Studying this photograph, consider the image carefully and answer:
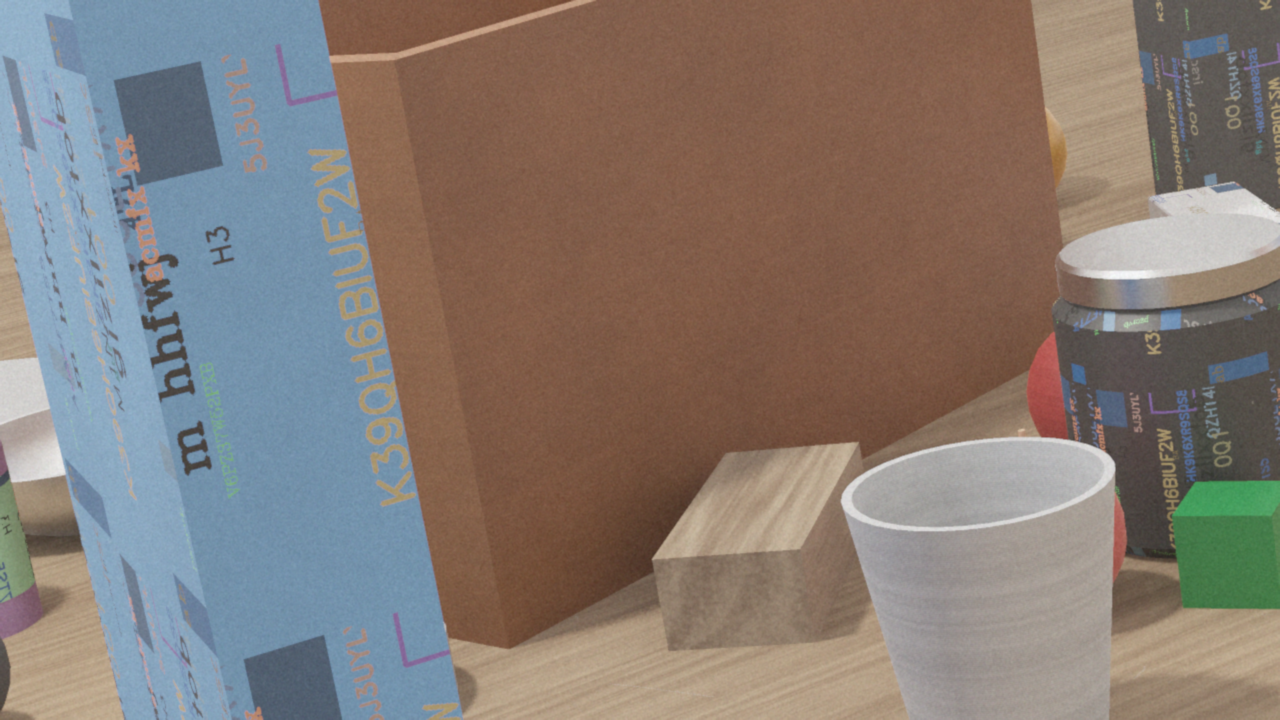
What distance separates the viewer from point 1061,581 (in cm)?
72.3

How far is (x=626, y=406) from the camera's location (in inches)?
37.94

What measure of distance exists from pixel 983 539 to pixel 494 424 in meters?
0.25

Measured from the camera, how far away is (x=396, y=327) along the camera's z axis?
913mm

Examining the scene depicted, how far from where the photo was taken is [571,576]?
0.95 metres

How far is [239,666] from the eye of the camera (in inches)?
23.10

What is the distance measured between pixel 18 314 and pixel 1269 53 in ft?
2.73

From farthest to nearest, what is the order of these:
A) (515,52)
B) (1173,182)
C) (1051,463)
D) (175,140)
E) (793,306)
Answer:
1. (1173,182)
2. (793,306)
3. (515,52)
4. (1051,463)
5. (175,140)

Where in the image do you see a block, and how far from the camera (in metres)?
(759,550), 0.878 metres

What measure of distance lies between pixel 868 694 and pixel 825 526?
3.80 inches

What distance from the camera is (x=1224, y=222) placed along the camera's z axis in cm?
91.9

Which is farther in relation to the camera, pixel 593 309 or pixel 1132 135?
pixel 1132 135

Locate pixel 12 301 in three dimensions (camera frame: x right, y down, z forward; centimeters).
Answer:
(-43.1, -4.0, 173.1)

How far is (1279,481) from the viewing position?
0.86 meters

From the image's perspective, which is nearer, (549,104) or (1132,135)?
(549,104)

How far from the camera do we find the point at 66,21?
21.81 inches

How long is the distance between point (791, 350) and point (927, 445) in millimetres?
84

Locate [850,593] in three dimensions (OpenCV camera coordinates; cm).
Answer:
(7.7, 8.5, 92.1)
